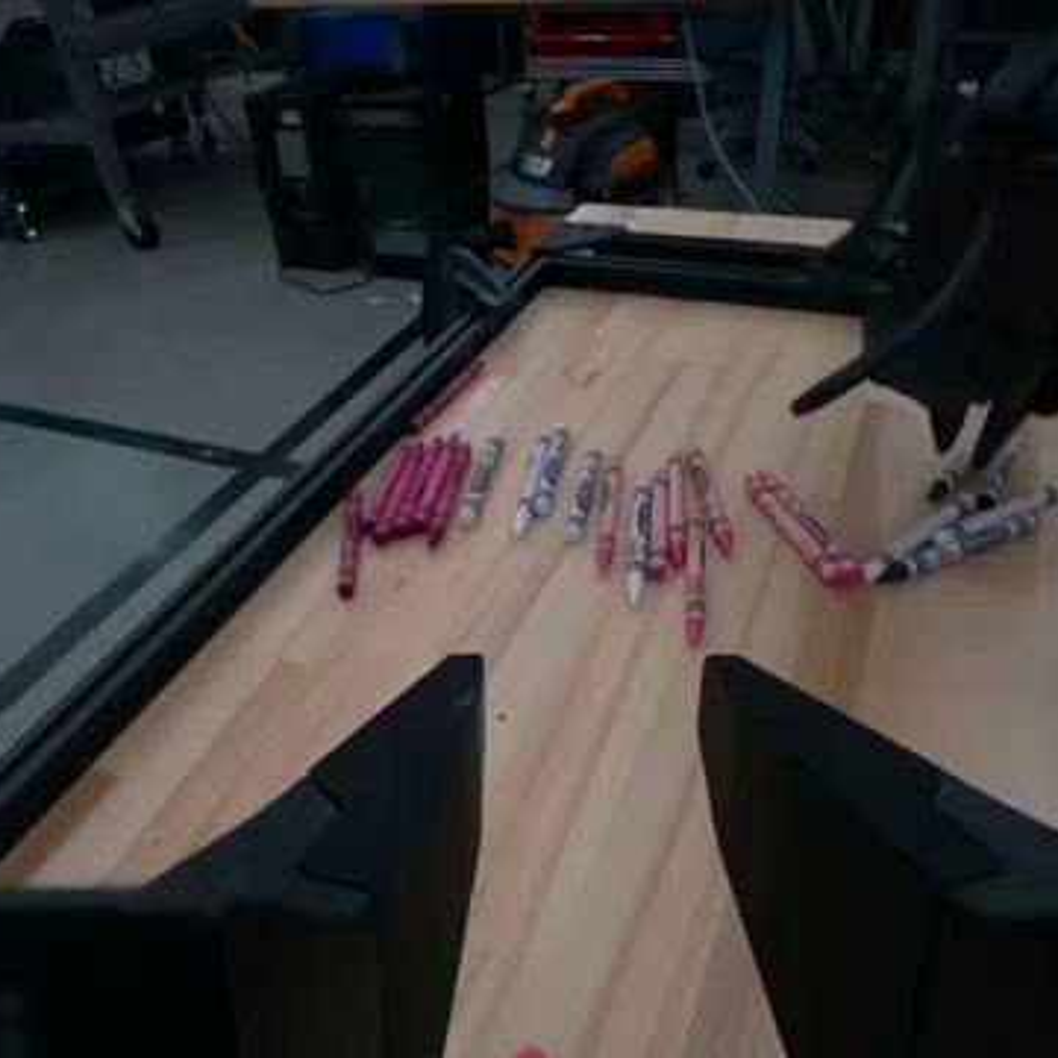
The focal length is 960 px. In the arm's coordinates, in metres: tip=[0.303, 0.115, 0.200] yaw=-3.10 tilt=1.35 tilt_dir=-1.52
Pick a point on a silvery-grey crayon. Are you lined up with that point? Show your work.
Silvery-grey crayon: pixel (592, 456)
Where the gripper would land if lowered straight down: below the picture
Gap right in the picture ≈ 0.016 m
Gap up in the picture ≈ 0.382 m
Picture right, in the arm's axes = (cos(yaw), sin(yaw)) = (cos(-3.10), sin(-3.10)) = (-0.999, -0.042)
Picture up, in the arm's axes = (-sin(yaw), cos(yaw)) = (0.042, -0.999)
Move = gap right · picture right + gap up · picture up = 0.016 · (-0.999, -0.042) + 0.382 · (0.042, -0.999) = (0.000, -0.382) m
New position = tip + move = (0.303, 0.115) + (0.000, -0.382) = (0.303, -0.267) m
Length of the move = √(0.000² + (-0.382)²) = 0.382 m
Lined up (within 0.02 m)? 0.382 ≥ 0.02, so no
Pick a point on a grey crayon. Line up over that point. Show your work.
Grey crayon: pixel (495, 442)
Where the gripper would land if lowered straight down: below the picture
Gap right in the picture ≈ -0.038 m
Gap up in the picture ≈ 0.406 m
Picture right, in the arm's axes = (cos(yaw), sin(yaw)) = (cos(-3.10), sin(-3.10)) = (-0.999, -0.042)
Picture up, in the arm's axes = (-sin(yaw), cos(yaw)) = (0.042, -0.999)
Move = gap right · picture right + gap up · picture up = -0.038 · (-0.999, -0.042) + 0.406 · (0.042, -0.999) = (0.055, -0.404) m
New position = tip + move = (0.303, 0.115) + (0.055, -0.404) = (0.358, -0.289) m
Length of the move = √(0.055² + (-0.404)²) = 0.408 m
Lined up already (within 0.02 m)? 0.408 ≥ 0.02, so no
